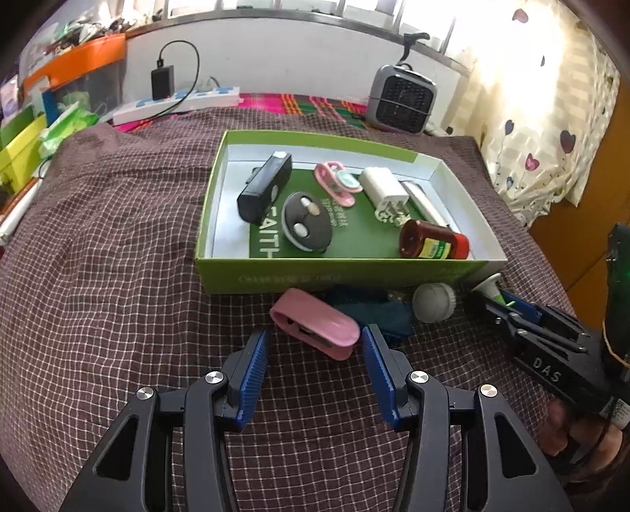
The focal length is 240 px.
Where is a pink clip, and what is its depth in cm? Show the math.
Pixel: (298, 313)
Opposite edges: (277, 301), (353, 345)
Span in pixels = sqrt((353 - 277)**2 + (345 - 301)**2) = 88 px
Real span ~ 4.5 cm
Depth = focal length * real span / span in pixels = 240 * 4.5 / 88 = 12.3 cm
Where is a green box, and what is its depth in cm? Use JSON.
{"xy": [226, 269], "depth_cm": 11.4}
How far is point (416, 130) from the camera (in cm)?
36.4
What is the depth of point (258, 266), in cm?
11.6
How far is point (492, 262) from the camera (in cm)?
16.1
